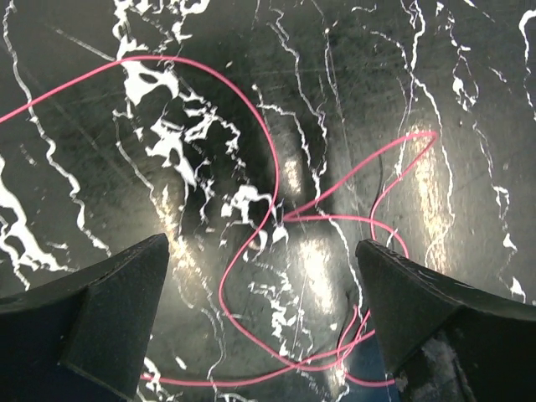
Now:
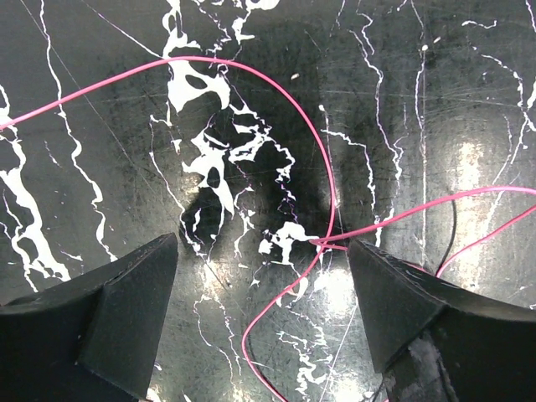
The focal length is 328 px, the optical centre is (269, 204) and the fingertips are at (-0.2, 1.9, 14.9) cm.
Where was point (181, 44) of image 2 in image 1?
[131, 48]
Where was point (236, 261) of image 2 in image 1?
[203, 227]
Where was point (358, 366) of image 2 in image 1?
[323, 302]
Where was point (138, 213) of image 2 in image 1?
[113, 197]
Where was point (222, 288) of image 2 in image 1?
[195, 253]
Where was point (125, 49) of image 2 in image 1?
[83, 57]
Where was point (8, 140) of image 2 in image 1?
out of view
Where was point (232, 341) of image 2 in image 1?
[211, 300]
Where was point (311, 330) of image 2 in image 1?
[276, 278]
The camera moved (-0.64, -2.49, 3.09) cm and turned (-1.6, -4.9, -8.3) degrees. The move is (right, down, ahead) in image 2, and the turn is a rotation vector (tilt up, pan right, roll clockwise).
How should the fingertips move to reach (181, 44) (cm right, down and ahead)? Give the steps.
In image 1: (131, 48)
Lens distortion: small
Without the rotation = (131, 48) rotated by (1.6, 4.9, 8.3) degrees = (185, 25)
Parallax in y = 25 − 44 = -19 px
Pixels from centre = 25 − 204 = -179 px
Depth = (focal length × move down − pixels from centre × move ahead) / parallax = (328 × (-2.49) − (-179) × 3.09) / (-19) = (-816.72 − (-553.11)) / (-19) = -263.61 / (-19) = 13.9 cm
Right of the camera = (x − centre x) × depth / focal length = (181 − 269) × 13.9 / 328 = -3.7 cm
Down from the camera = (y − centre y) × depth / focal length = (44 − 204) × 13.9 / 328 = -6.8 cm
Offset = (right, down, depth) − fingertips = (-3.7, -6.8, 13.9) − (-0.2, 1.9, 14.9) = (-3.5, -8.7, -1.0) cm
If I closed now, would that point be between the fingertips? no
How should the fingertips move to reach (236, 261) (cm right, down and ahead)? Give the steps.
In image 1: (203, 227)
Lens distortion: small
Without the rotation = (203, 227) rotated by (1.6, 4.9, 8.3) degrees = (230, 210)
Parallax in y = 210 − 261 = -51 px
Pixels from centre = 210 − 204 = 6 px
Depth = (focal length × move down − pixels from centre × move ahead) / parallax = (328 × (-2.49) − 6 × 3.09) / (-51) = (-816.72 − 18.54) / (-51) = -835.26 / (-51) = 16.4 cm
Right of the camera = (x − centre x) × depth / focal length = (236 − 269) × 16.4 / 328 = -1.6 cm
Down from the camera = (y − centre y) × depth / focal length = (261 − 204) × 16.4 / 328 = 2.8 cm
Offset = (right, down, depth) − fingertips = (-1.6, 2.8, 16.4) − (-0.2, 1.9, 14.9) = (-1.4, 0.9, 1.5) cm
If I closed now, would that point be between the fingertips? maybe
